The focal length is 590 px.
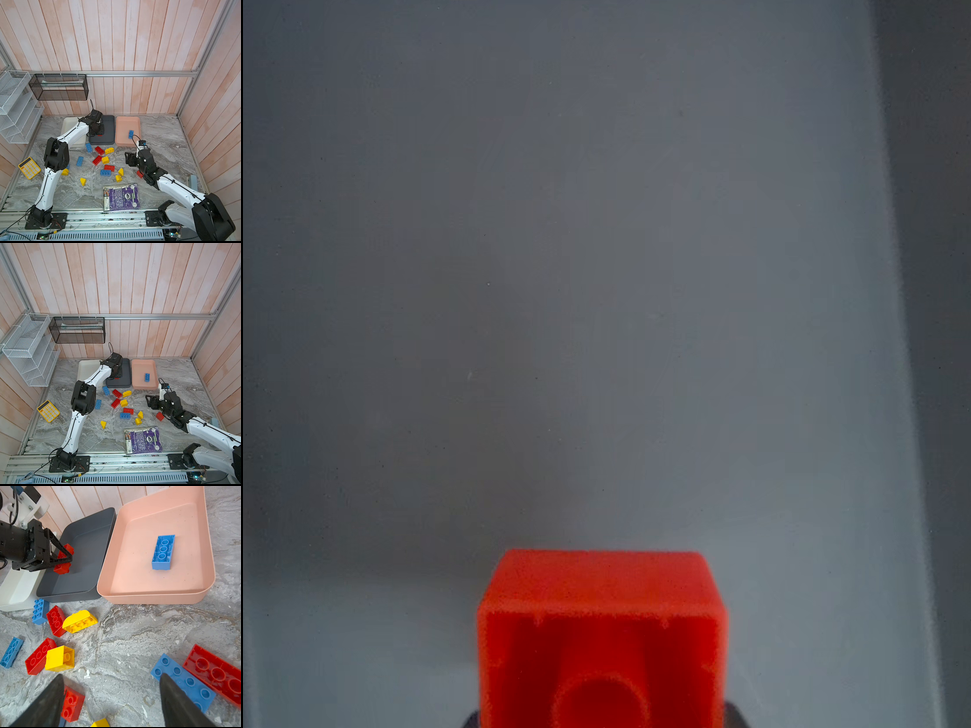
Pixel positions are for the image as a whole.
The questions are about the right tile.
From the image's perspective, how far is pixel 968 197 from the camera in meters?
0.141

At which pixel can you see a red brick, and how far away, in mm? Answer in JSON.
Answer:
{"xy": [600, 683], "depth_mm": 72}

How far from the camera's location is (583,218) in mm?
147

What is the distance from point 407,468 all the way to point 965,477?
0.440 ft

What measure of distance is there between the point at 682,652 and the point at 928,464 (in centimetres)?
10.7

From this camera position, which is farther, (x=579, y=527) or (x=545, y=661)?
(x=579, y=527)

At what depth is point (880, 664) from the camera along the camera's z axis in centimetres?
14.8

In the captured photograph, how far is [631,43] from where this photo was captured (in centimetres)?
15.4

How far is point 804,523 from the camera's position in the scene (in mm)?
148

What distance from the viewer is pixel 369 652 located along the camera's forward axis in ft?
0.422

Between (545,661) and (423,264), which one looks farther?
(423,264)

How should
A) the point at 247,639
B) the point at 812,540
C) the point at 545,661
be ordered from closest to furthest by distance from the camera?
the point at 545,661 → the point at 247,639 → the point at 812,540

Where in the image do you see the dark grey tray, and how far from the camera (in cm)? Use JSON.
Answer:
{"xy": [550, 182], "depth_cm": 14.7}

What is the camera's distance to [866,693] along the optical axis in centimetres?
14.7

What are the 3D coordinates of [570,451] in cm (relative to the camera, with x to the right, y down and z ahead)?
(-0.9, 2.0, 14.1)

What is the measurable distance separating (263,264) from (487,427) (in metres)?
0.060

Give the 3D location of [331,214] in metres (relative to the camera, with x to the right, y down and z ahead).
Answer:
(-0.064, -0.032, 0.137)

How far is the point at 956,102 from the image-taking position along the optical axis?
143 mm
